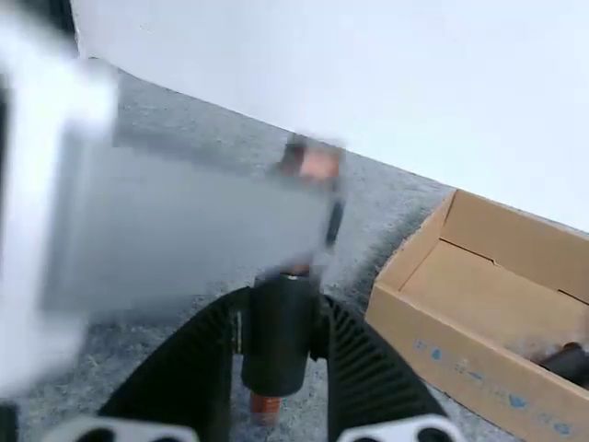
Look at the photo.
**Is the black sleeve seen at 277,354 or point 235,75 the nearer one?**
the black sleeve seen at 277,354

**Is point 140,40 or point 213,17 the nearer one?**
point 213,17

**Is point 311,42 or point 520,144 the nearer one?**
point 520,144

**Is point 559,232 or point 480,31 the nearer one?**
point 559,232

**What distance separates the black sleeve seen at 277,354 from point 213,17? Report lengths in inches.**
20.5 in

